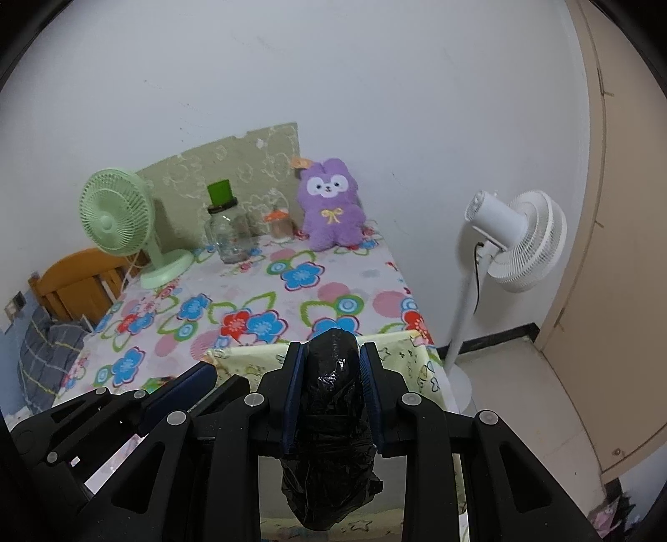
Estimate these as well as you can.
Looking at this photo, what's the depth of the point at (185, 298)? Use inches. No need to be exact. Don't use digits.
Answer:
Nineteen inches
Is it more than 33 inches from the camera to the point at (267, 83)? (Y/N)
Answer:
N
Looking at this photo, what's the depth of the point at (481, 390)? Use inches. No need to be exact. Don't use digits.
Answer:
Thirty-seven inches
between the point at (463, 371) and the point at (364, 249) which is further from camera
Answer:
The point at (463, 371)
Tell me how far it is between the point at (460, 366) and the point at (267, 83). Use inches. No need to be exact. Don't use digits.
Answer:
Fifty inches
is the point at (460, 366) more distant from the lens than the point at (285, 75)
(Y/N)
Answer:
Y
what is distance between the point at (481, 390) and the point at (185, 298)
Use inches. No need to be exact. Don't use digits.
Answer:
Forty-five inches
